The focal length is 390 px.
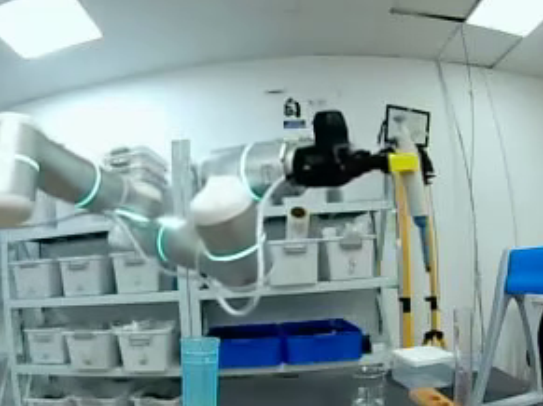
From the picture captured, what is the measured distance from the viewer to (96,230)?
210.6 cm

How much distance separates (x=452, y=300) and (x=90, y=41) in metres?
3.08

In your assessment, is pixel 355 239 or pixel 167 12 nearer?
pixel 355 239

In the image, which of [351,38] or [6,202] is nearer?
[6,202]

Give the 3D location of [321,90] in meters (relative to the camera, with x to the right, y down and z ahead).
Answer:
(0.392, -0.848, 2.859)

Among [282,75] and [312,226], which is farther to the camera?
[282,75]

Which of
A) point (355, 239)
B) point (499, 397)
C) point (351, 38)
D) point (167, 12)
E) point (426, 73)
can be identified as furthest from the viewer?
point (426, 73)

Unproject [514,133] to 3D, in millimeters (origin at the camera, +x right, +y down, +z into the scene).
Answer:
(2086, -688, 2884)

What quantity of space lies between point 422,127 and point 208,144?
1.46 m

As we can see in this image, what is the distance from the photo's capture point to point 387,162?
0.54 metres

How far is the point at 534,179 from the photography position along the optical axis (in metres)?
2.81

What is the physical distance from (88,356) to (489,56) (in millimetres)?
3714

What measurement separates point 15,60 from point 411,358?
2939mm

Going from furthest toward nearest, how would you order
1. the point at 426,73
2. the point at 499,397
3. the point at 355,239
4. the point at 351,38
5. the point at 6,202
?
1. the point at 426,73
2. the point at 351,38
3. the point at 355,239
4. the point at 499,397
5. the point at 6,202

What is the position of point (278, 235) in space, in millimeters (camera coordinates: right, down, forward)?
(48, 207, 2537)

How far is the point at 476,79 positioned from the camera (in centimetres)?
295.9

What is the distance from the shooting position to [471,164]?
2.79 meters

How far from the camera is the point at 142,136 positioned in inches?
108.59

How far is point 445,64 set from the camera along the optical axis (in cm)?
296.0

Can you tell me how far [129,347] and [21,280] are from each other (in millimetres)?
857

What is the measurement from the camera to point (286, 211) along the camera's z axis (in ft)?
6.88

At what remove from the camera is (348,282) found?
2.05 meters

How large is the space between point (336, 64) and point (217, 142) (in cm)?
112.0
